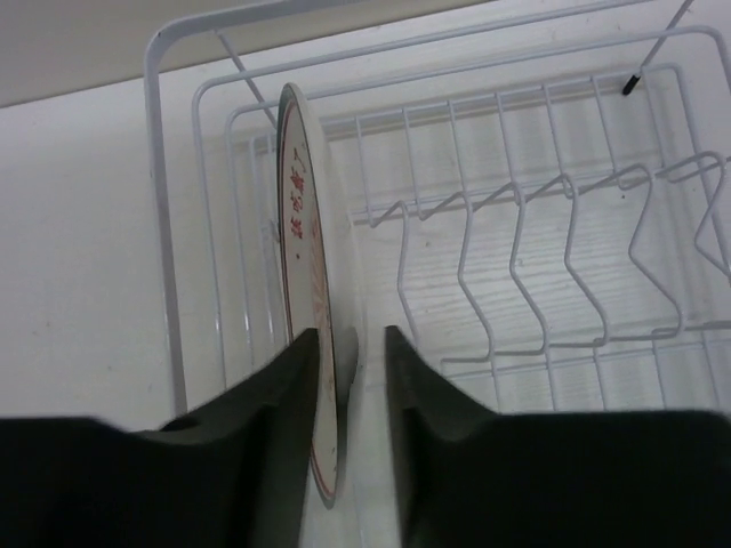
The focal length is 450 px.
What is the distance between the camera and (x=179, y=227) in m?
0.322

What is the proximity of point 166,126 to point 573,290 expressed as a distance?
1.012 ft

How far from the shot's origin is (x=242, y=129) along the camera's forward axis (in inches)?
12.77

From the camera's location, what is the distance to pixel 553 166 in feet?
0.978

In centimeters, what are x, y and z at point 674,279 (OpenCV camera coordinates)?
(19.3, 0.1, 28.2)

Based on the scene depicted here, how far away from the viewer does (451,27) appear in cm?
31.6

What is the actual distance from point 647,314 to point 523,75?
0.177 m

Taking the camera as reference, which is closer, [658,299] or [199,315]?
[658,299]

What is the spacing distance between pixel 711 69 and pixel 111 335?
1.463ft

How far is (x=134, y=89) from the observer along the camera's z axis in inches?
13.29

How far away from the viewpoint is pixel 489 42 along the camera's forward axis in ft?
1.022

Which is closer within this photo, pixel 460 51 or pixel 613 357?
pixel 613 357

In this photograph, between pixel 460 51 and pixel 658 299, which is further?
pixel 460 51

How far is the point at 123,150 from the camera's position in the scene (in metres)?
0.333

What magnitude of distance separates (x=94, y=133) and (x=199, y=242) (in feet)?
0.402

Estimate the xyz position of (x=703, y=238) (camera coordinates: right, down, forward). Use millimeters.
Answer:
(212, -25, 282)

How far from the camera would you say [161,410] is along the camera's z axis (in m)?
0.310

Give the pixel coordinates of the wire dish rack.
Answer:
(170,284)
